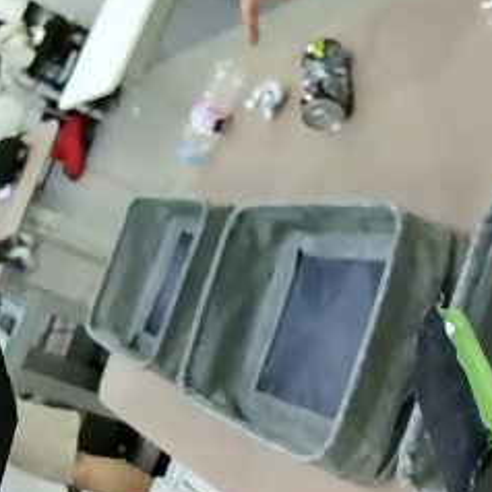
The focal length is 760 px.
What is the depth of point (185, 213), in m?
1.092
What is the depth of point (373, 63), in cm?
86.1
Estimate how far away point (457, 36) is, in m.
0.732
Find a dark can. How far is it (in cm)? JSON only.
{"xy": [327, 71], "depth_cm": 88.4}
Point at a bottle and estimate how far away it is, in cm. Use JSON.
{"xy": [213, 112], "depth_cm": 115.7}
